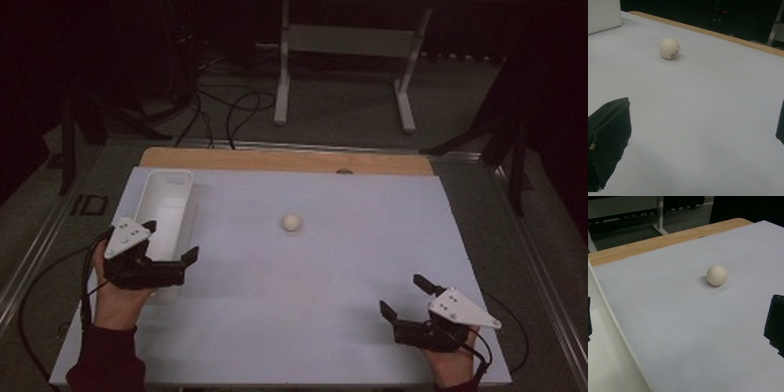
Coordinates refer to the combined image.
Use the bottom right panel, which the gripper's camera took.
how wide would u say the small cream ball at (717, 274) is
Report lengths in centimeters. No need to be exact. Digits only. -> 4
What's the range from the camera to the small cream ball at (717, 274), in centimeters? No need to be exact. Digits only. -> 33
